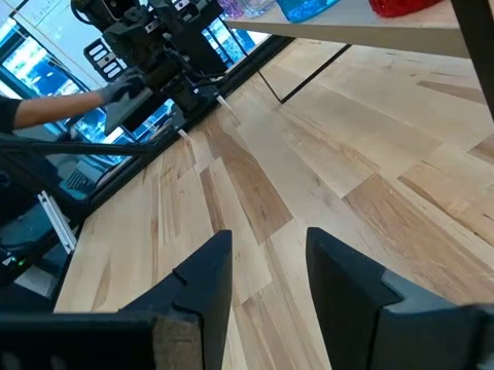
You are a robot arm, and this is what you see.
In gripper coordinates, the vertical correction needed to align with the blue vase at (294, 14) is 3.3 in up.
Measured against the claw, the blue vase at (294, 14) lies right.
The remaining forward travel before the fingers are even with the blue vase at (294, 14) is 5.6 in.
